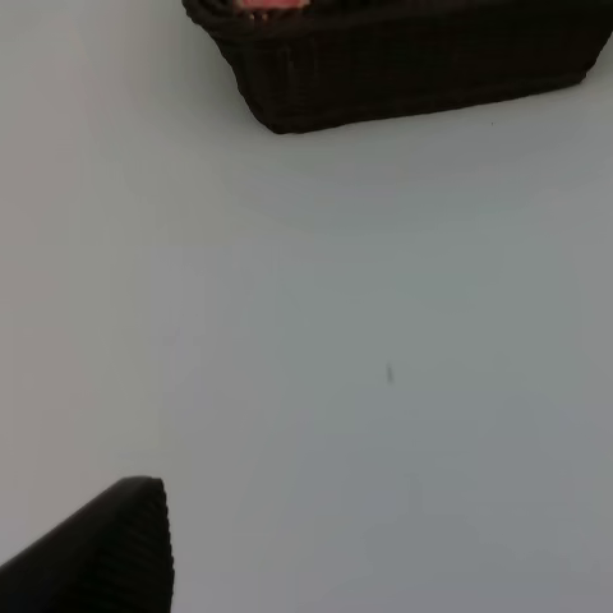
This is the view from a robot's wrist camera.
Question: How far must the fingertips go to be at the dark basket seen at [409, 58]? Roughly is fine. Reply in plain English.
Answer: 16 inches.

